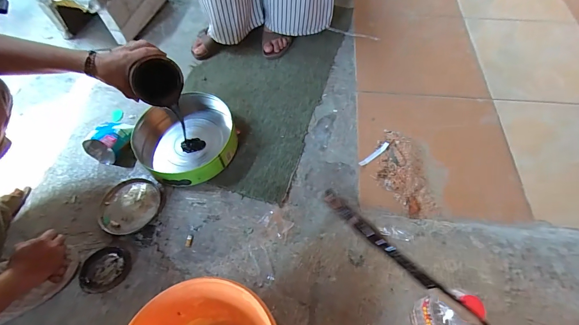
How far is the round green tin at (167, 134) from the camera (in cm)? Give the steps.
Endpoints: (130, 139), (237, 139)
Real size ≈ 28.7 cm
Size in the image = 237 − 130 = 107 px
Focal length ≈ 310 px
Depth = focal length × real size ÷ size in the image = 310 × 28.7 ÷ 107 = 83.1 cm
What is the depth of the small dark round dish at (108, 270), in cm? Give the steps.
Endpoints: (80, 286), (130, 253)
Real size ≈ 13.1 cm
Size in the image = √((130 − 80)² + (286 − 253)²) = 60 px
Depth = focal length × real size ÷ size in the image = 310 × 13.1 ÷ 60 = 67.7 cm
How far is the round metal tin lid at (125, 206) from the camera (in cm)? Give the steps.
Endpoints: (99, 206), (160, 206)
Real size ≈ 15.2 cm
Size in the image = 160 − 99 = 61 px
Depth = focal length × real size ÷ size in the image = 310 × 15.2 ÷ 61 = 77.2 cm
